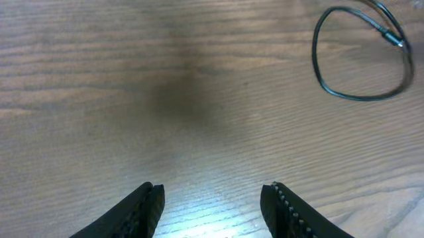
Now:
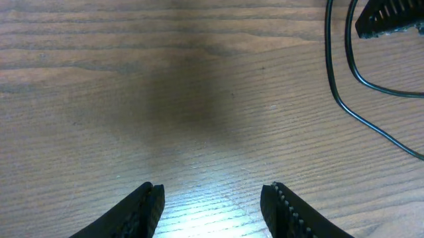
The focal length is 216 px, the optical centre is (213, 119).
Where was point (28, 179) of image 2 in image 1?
[50, 182]
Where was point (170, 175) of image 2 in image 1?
[170, 175]
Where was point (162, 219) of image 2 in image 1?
[164, 213]
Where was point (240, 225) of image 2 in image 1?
[230, 216]
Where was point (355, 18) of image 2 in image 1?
[320, 40]
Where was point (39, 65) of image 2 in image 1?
[60, 87]
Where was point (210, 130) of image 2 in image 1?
[203, 136]
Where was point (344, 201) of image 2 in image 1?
[320, 194]
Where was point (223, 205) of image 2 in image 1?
[216, 200]
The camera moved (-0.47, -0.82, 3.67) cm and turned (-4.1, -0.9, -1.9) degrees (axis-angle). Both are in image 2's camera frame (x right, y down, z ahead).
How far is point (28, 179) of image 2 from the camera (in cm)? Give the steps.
Same point in image 1: (50, 182)
Lens distortion: small
Without the rotation = (50, 182) rotated by (4.1, 0.9, 1.9) degrees = (56, 160)
Disparity in x = 56 - 28 = 28 px
Pixels from centre = 56 - 213 = -157 px
Depth = (focal length × move right - pixels from centre × move ahead) / disparity = (216 × (-0.47) - (-157) × 3.67) / 28 = (-101.52 - (-576.19)) / 28 = 474.67 / 28 = 17.0 cm
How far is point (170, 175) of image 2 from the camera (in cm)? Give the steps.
Same point in image 1: (170, 175)
Lens distortion: small
Without the rotation = (170, 175) rotated by (4.1, 0.9, 1.9) degrees = (173, 157)
Disparity in y = 157 - 175 = -18 px
Pixels from centre = 157 - 119 = 38 px
Depth = (focal length × move down - pixels from centre × move ahead) / disparity = (216 × (-0.82) - 38 × 3.67) / (-18) = (-177.12 - 139.46) / (-18) = -316.58 / (-18) = 17.6 cm
